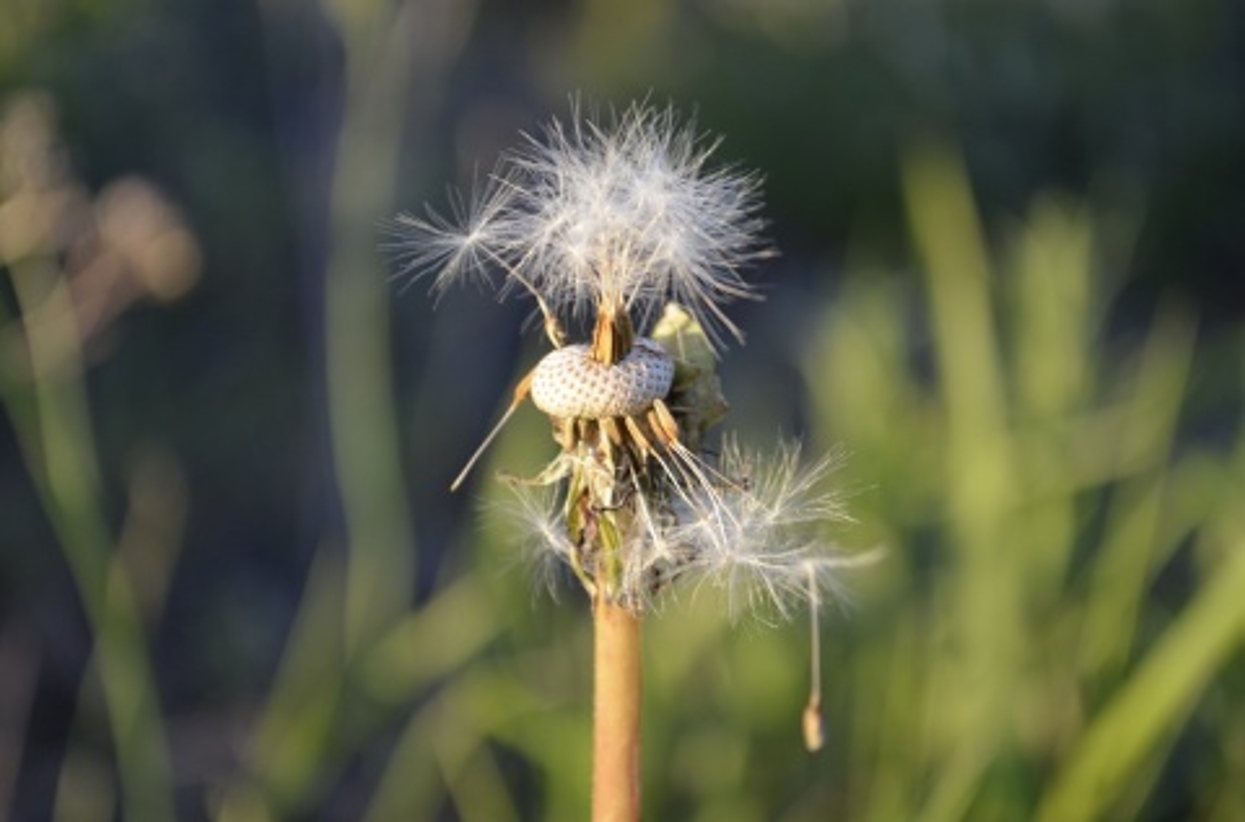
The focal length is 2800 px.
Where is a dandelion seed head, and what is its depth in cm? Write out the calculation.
Position in the image: (603, 224)
Opposite edges: (392, 229), (758, 219)
Apparent size = sqrt((758 - 392)**2 + (229 - 219)**2) = 366 px
True size ~ 2.7 cm
Distance from the camera = focal length * true size / apparent size = 2800 * 2.7 / 366 = 20.7 cm
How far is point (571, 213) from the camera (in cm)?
20.3
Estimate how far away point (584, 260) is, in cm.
19.6
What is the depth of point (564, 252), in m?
0.20
